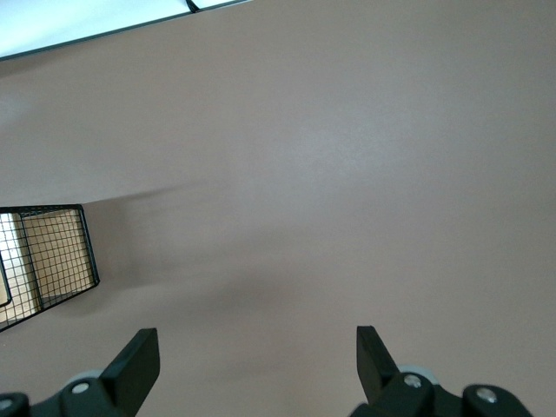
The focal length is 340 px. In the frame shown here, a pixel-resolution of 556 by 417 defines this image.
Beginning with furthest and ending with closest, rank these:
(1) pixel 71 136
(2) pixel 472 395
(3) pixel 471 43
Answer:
(1) pixel 71 136 > (3) pixel 471 43 > (2) pixel 472 395

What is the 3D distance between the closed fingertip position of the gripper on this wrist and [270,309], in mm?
483

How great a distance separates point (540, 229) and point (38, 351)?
976 millimetres

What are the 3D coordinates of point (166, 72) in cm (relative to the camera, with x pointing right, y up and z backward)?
(-20.9, 25.2, -61.2)

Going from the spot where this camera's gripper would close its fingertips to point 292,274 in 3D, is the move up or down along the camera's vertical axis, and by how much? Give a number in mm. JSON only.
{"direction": "down", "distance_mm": 61}

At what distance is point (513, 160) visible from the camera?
23.33 inches

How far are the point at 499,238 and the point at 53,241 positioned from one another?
2.535ft

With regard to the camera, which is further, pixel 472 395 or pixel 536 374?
pixel 536 374

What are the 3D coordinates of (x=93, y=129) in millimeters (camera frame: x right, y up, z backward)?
(-350, 152, -625)

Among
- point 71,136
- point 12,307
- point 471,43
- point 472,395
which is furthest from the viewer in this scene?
point 71,136

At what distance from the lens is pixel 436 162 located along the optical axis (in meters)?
0.599

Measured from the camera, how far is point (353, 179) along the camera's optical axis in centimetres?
60.8

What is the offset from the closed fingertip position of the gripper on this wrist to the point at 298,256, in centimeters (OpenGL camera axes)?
(4.4, -2.7, -45.7)

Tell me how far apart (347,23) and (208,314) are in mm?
589

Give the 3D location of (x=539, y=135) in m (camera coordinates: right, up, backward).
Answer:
(0.459, 0.131, -0.588)

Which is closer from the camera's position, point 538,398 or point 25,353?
point 538,398

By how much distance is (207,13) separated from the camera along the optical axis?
602 millimetres

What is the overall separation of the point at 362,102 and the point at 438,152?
162mm

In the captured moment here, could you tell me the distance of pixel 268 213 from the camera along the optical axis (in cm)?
61.9

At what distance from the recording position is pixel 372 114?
0.599m

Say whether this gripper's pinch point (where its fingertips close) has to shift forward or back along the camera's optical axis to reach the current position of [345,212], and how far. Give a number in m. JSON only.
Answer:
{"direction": "forward", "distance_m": 0.449}

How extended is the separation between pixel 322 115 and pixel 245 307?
0.383 m

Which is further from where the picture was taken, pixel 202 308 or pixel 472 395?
pixel 202 308

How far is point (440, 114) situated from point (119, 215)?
2.022 feet

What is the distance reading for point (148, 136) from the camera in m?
0.621

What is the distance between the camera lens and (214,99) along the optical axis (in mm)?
611

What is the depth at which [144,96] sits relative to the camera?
617mm
